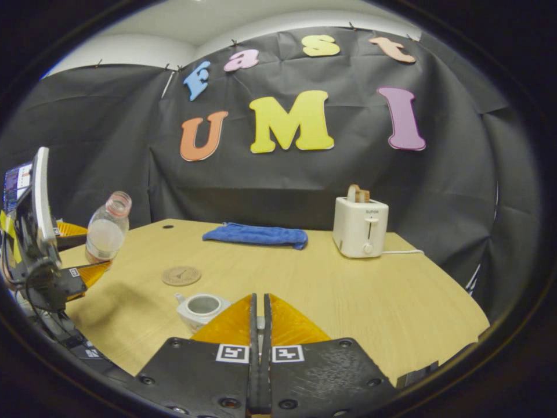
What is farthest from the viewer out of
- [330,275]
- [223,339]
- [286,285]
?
[330,275]

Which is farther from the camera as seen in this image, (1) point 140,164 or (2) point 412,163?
(1) point 140,164

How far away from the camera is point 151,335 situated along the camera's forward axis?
0.15 metres

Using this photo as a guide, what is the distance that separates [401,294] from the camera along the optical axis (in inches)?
10.23

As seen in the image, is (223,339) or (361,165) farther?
(361,165)

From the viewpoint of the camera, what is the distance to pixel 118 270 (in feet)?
1.03

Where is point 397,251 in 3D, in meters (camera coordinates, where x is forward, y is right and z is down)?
(0.468, 0.369, 0.141)

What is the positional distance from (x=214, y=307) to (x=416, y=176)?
2.362 feet

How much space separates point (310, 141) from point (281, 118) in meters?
0.18

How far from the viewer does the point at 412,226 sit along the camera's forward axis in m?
0.56

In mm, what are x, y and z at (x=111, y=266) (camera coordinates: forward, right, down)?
(321, -452, 177)

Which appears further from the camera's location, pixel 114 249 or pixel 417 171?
pixel 417 171

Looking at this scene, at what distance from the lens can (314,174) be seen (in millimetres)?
672

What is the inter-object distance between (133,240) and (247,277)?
0.53 metres

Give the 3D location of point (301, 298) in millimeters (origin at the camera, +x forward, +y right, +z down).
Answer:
(290, 44, 178)

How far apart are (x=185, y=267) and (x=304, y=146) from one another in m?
0.61

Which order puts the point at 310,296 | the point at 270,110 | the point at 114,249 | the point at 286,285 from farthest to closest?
1. the point at 270,110
2. the point at 286,285
3. the point at 310,296
4. the point at 114,249

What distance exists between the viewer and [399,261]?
1.319ft

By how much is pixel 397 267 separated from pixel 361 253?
0.11 m

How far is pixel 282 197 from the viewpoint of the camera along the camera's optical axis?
0.73 metres

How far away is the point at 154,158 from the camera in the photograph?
37.62 inches

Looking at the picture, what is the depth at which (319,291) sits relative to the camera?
308 mm

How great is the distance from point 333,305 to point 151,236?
2.306ft
